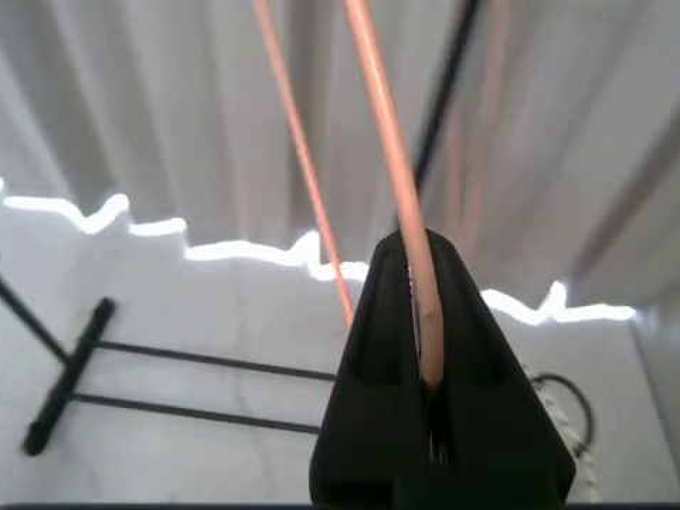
Prompt: Does pixel <238, 390> lie farther from the camera than pixel <143, 43>? (Y/N)
Response: Y

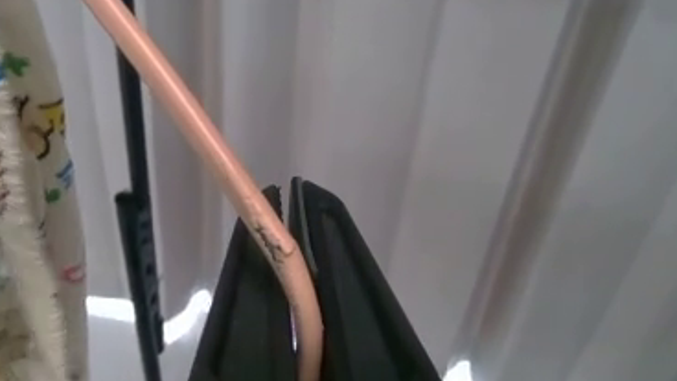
Prompt: Does pixel <654, 181> lie farther from the camera than pixel <620, 339>? (Y/N)
Response: N

